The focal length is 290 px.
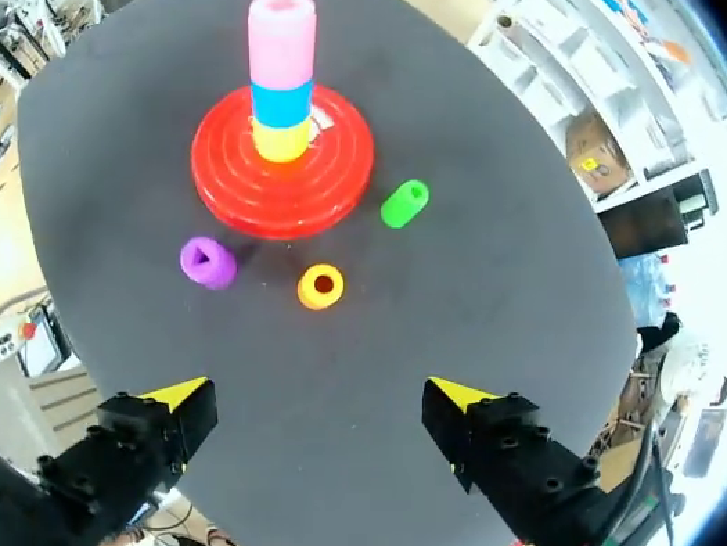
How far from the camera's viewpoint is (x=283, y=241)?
24.6 centimetres

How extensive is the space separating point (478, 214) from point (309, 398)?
0.824 feet

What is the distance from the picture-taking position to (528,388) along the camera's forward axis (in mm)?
289

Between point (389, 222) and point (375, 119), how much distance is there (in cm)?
12.1

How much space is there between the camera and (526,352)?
0.962ft

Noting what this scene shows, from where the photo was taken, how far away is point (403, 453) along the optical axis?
0.803 ft

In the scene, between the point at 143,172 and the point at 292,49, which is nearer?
the point at 292,49

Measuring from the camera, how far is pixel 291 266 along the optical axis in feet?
0.802

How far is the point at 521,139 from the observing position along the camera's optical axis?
34.0cm

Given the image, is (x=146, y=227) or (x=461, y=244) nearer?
(x=146, y=227)

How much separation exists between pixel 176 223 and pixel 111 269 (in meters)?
0.084

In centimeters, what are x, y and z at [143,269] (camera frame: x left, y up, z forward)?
(19.8, 0.5, 21.1)

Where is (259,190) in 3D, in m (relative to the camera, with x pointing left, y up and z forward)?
(0.084, 0.069, 0.224)

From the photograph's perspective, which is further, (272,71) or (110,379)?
(110,379)

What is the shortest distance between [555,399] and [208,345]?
41.2 cm

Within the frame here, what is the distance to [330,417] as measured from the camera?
0.769 feet

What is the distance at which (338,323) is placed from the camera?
0.812 feet

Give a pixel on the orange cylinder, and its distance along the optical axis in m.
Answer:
[321, 286], 0.205 m
